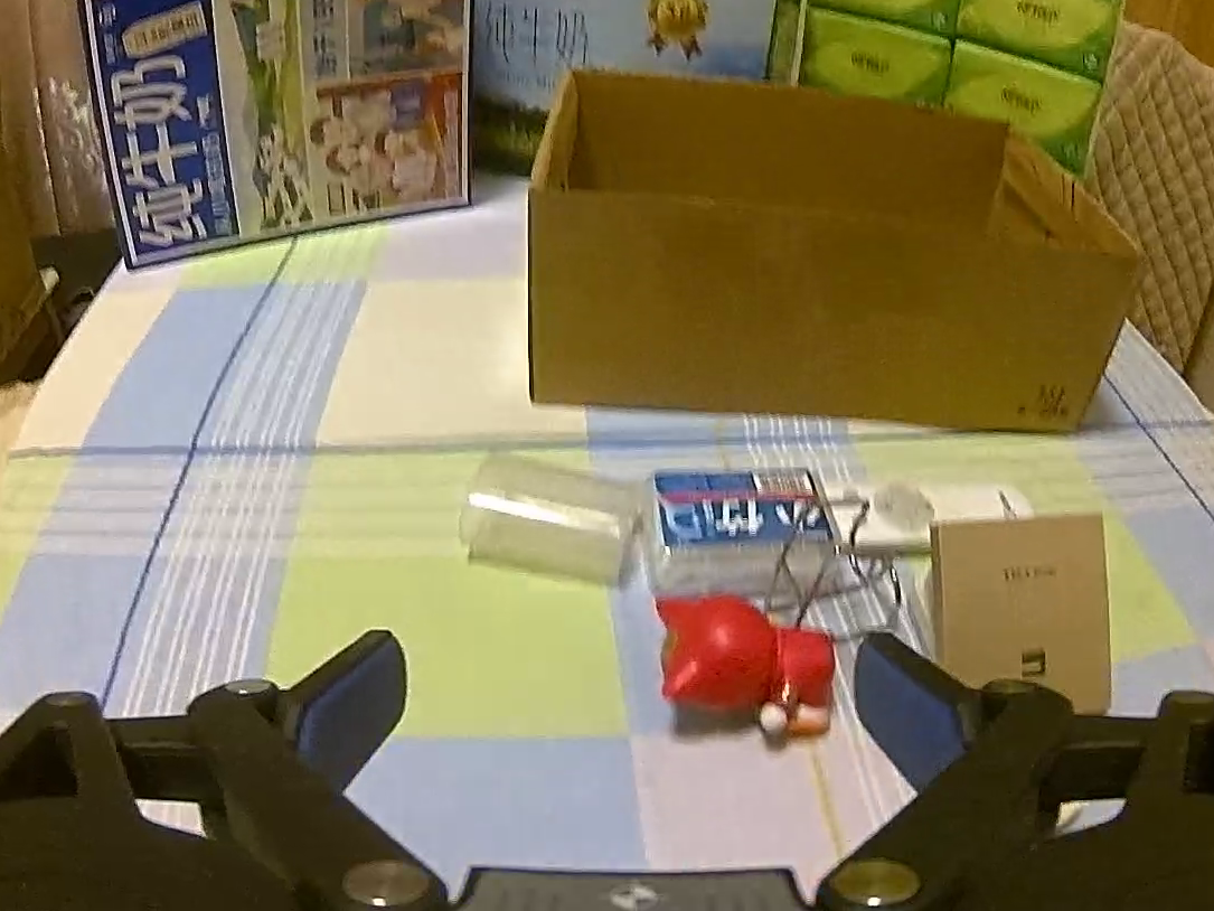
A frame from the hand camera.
Input: Would you advise leaving a bigger empty area for the red cat figurine than for the cardboard box at x=731, y=249 on a desk?
(a) yes
(b) no
Output: (b)
Input: Centered and lined up on top of the red cat figurine, would the cardboard box at x=731, y=249 extend past both ends of it?
(a) no
(b) yes
Output: (b)
